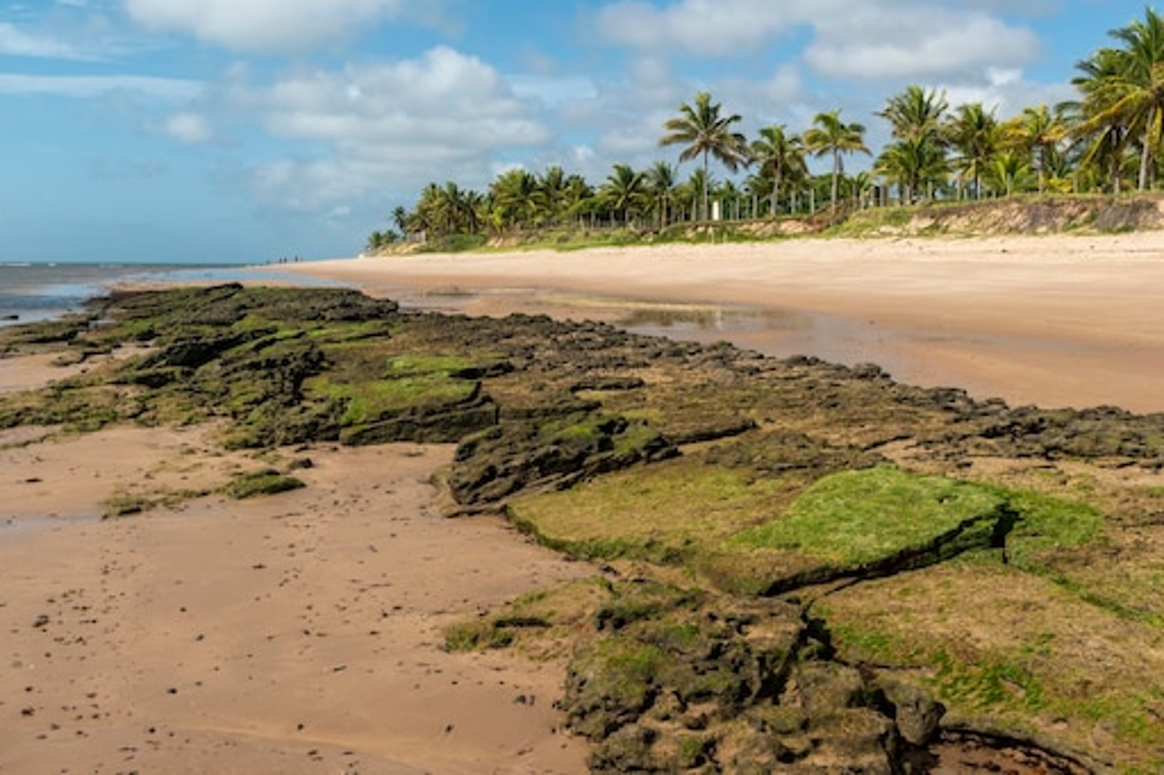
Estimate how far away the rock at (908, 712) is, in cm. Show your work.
Edges: (880, 680), (927, 743)
Real span ≈ 35.1 cm
Span in the image = sqrt((927 - 880)^2 + (743 - 680)^2) = 79 px
Focal length ≈ 900 px
Distance from the camera = focal length * real span / span in the image = 900 * 35.1 / 79 = 399.9 cm
